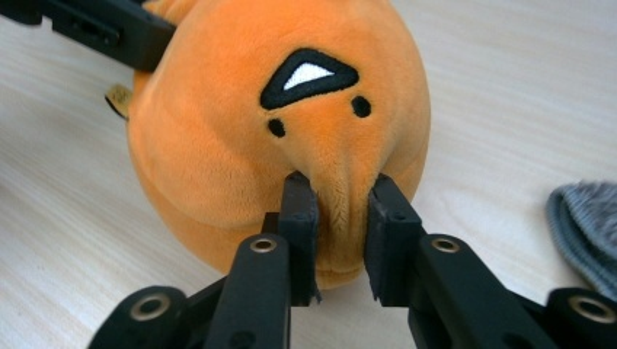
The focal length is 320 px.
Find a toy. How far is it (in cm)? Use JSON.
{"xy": [284, 90], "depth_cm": 7.7}
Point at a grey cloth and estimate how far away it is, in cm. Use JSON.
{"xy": [581, 205], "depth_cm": 15.5}
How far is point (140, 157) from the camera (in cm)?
9.6
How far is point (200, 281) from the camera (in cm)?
15.4
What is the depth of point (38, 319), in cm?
14.6
